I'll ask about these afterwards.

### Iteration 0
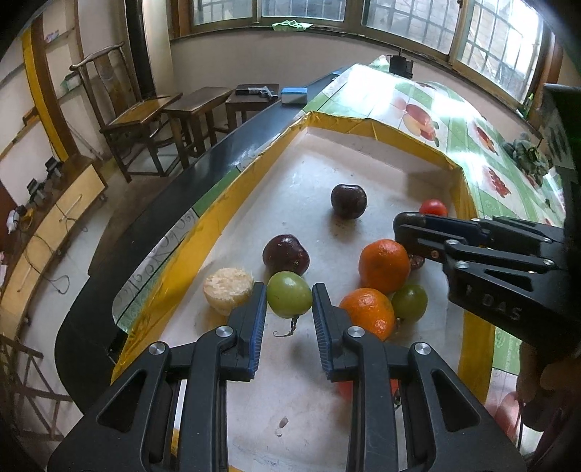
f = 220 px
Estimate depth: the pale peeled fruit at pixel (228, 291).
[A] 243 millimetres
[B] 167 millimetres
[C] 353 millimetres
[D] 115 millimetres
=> [D] 115 millimetres
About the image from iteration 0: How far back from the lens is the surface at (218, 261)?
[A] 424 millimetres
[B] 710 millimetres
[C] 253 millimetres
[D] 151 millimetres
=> [D] 151 millimetres

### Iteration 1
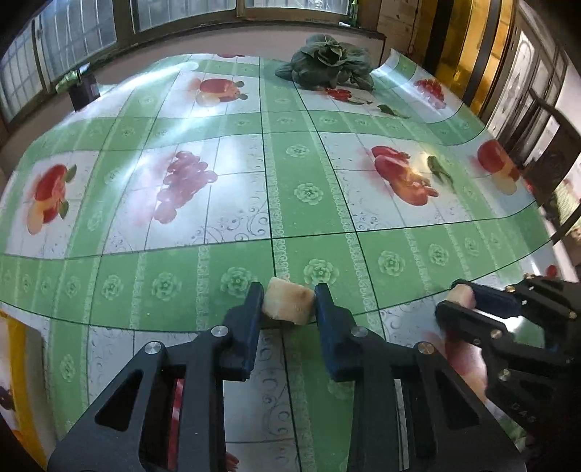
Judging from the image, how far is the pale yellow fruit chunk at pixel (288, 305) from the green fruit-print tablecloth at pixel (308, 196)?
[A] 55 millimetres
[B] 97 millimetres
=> [B] 97 millimetres
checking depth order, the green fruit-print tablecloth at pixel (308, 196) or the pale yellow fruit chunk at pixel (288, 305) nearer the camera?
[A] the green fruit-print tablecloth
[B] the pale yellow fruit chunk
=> [B] the pale yellow fruit chunk
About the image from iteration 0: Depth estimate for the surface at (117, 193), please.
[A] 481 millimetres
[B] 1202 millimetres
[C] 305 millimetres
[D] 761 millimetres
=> [B] 1202 millimetres
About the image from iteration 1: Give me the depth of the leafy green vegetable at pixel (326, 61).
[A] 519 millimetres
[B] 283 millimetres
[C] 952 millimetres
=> [B] 283 millimetres

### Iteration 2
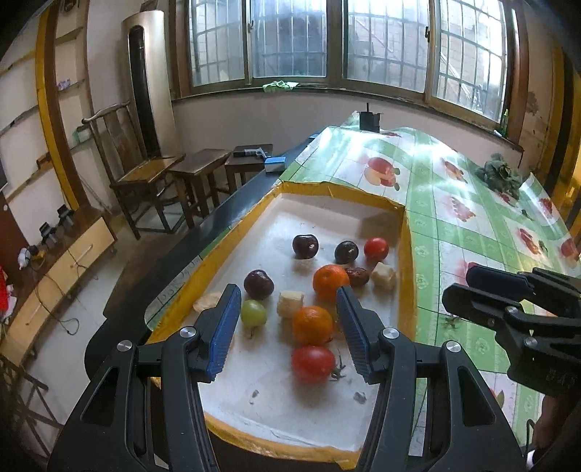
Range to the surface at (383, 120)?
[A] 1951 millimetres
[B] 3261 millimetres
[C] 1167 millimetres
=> [C] 1167 millimetres
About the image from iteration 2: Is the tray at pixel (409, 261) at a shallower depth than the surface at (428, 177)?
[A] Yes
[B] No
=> [A] Yes
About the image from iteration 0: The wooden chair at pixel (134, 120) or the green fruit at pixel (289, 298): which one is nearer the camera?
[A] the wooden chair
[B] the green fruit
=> [B] the green fruit
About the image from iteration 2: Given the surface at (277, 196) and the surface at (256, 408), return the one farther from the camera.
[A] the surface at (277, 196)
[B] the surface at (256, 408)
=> [A] the surface at (277, 196)
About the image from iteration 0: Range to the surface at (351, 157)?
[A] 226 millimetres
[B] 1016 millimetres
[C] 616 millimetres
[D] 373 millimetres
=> [A] 226 millimetres
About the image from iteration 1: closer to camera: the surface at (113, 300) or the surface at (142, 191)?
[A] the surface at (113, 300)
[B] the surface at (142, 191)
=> [A] the surface at (113, 300)
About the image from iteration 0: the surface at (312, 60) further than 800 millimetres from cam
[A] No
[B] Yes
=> [B] Yes
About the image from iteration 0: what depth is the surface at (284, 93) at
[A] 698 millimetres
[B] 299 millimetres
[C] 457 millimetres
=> [B] 299 millimetres
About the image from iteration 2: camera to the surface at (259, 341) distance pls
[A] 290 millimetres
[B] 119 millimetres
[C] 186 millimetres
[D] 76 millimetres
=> [C] 186 millimetres
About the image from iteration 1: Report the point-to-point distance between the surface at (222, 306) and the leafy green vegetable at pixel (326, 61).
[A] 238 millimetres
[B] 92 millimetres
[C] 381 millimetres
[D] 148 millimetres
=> [C] 381 millimetres
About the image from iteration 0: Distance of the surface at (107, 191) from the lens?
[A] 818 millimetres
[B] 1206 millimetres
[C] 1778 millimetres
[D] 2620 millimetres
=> [B] 1206 millimetres
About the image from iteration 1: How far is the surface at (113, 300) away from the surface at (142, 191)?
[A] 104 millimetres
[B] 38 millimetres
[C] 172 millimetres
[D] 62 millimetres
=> [A] 104 millimetres
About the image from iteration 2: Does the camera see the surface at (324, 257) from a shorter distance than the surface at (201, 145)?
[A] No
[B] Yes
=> [B] Yes
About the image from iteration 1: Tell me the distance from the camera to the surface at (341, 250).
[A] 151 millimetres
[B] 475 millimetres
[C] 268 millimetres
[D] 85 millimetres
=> [A] 151 millimetres
